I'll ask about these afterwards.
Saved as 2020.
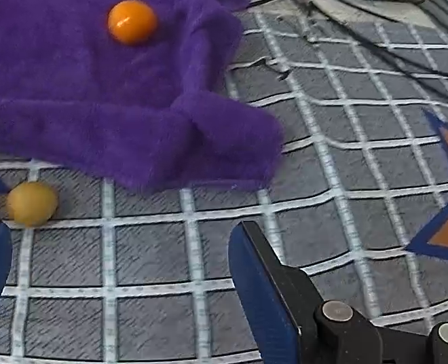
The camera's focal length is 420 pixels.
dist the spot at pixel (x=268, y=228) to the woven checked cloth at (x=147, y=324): 8.0 cm
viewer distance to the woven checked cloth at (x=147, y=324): 18.5 cm
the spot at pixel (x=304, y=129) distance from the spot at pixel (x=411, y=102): 11.2 cm
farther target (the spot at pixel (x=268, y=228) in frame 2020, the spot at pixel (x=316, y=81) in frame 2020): the spot at pixel (x=316, y=81) in frame 2020
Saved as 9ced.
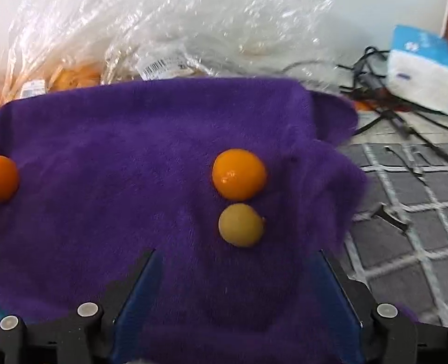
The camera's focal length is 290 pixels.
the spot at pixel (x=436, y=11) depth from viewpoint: 30.6 cm
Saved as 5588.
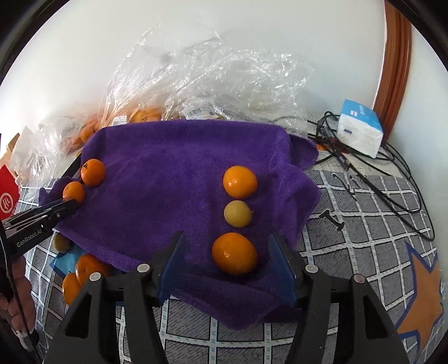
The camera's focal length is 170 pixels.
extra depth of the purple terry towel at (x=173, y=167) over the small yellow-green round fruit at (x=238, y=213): 6.7 cm
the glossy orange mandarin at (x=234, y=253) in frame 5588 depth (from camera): 11.9 cm
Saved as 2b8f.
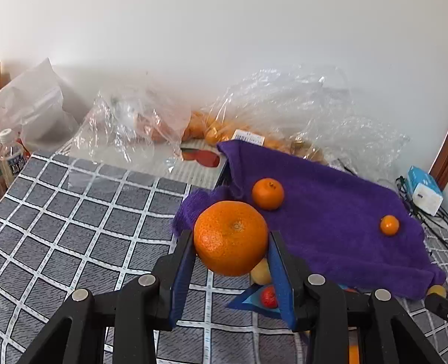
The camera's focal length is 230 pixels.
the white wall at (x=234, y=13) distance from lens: 36.6 cm
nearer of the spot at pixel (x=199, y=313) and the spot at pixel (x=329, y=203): the spot at pixel (x=199, y=313)
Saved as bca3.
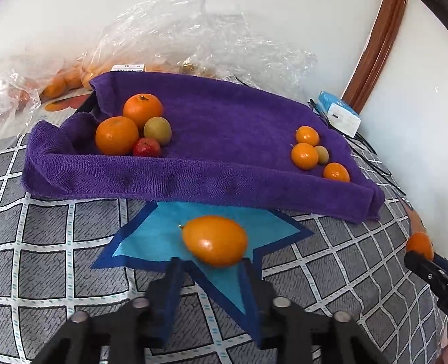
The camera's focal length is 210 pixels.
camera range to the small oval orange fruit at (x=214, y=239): 11.5 cm
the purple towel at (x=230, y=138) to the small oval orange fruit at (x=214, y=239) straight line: 14.3 cm
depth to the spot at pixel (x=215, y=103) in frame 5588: 25.2 cm
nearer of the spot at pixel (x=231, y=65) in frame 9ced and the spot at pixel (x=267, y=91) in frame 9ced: the spot at pixel (x=267, y=91) in frame 9ced
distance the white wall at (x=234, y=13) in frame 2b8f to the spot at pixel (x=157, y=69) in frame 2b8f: 20.2 cm
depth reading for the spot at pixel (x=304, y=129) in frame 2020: 25.8 cm
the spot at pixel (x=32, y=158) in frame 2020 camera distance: 22.1 cm
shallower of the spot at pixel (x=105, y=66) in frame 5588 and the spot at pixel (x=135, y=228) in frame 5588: the spot at pixel (x=135, y=228) in frame 5588
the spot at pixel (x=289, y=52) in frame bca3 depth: 33.6 cm
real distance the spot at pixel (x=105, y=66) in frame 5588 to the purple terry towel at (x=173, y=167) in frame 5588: 36.6 cm
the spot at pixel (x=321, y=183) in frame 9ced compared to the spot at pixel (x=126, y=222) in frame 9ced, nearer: the spot at pixel (x=321, y=183) in frame 9ced
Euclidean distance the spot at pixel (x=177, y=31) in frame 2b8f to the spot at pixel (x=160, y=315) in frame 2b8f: 48.8 cm
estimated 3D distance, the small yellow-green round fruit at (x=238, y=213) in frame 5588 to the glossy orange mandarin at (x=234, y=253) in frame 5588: 4.0 cm
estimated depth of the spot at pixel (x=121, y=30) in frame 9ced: 29.7 cm
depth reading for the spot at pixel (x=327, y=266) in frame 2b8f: 20.6 cm
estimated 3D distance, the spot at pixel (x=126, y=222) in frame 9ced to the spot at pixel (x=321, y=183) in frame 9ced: 12.6 cm
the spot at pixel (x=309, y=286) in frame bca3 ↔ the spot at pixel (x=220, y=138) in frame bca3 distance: 17.1 cm
